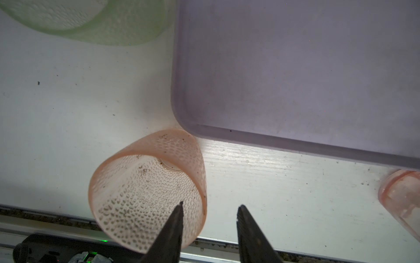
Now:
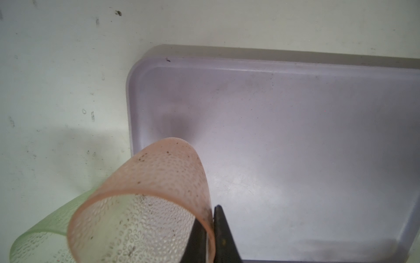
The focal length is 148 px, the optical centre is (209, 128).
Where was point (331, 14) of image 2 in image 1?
out of view
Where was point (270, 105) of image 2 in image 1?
out of view
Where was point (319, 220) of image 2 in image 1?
out of view
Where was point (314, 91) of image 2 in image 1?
out of view
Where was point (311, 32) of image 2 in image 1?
out of view
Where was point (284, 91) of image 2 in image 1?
out of view
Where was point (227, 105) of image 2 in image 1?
out of view
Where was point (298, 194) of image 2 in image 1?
out of view
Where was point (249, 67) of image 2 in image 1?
out of view
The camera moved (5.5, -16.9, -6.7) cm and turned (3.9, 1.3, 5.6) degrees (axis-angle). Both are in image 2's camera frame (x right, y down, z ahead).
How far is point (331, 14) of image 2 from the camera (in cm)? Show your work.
Same point in image 1: out of view, so can't triangulate
Depth by eye ≈ 14.8 cm
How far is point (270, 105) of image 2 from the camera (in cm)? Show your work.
Same point in image 1: out of view, so can't triangulate
Depth by eye ≈ 16.6 cm
